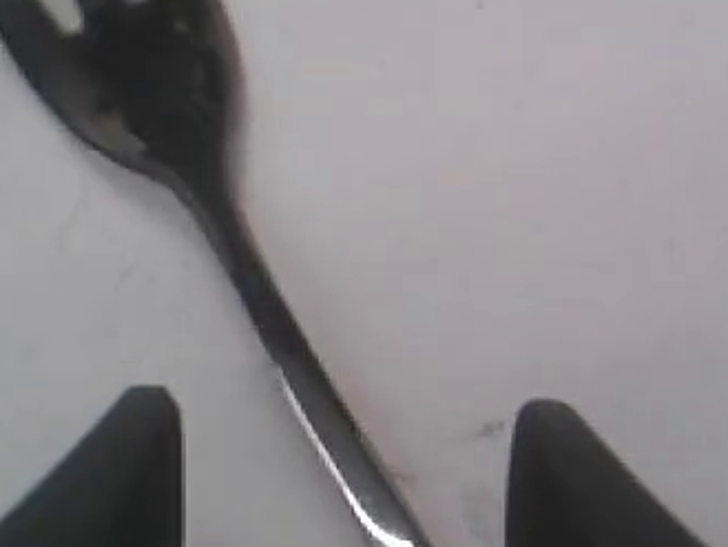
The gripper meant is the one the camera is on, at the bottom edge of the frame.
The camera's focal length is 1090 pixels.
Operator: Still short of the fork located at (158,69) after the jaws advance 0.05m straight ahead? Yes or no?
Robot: No
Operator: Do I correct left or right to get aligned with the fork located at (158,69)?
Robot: Left
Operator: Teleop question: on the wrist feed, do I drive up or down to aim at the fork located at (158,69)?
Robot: Up
